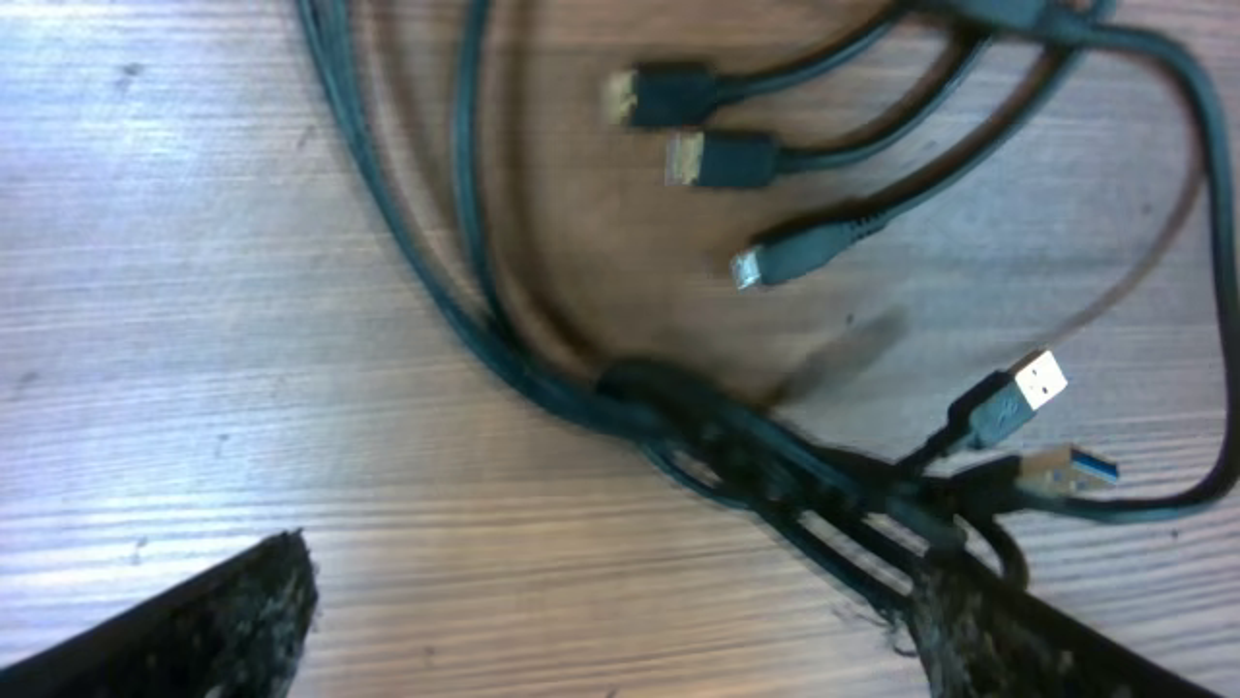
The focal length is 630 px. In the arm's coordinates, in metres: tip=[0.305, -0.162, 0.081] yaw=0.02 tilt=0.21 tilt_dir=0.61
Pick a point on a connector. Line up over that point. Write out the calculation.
Connector: pixel (661, 95)
Going straight down, the gripper lands at: (562, 361)
Offset right in the picture ~ 0.024 m
Offset up in the picture ~ 0.072 m
Picture right, in the arm's axes = (cos(yaw), sin(yaw)) = (cos(0.02), sin(0.02)) = (1.000, 0.020)
Picture up, in the arm's axes = (-sin(yaw), cos(yaw)) = (-0.020, 1.000)
Move = offset right * picture right + offset up * picture up = 0.024 * (1.000, 0.020) + 0.072 * (-0.020, 1.000) = (0.023, 0.072) m
New position = tip + move = (0.305, -0.162) + (0.023, 0.072) = (0.328, -0.090) m
Distance to move = sqrt(0.023**2 + 0.072**2) = 0.076 m
Already lined up (within 0.02 m)? 0.076 >= 0.02, so no
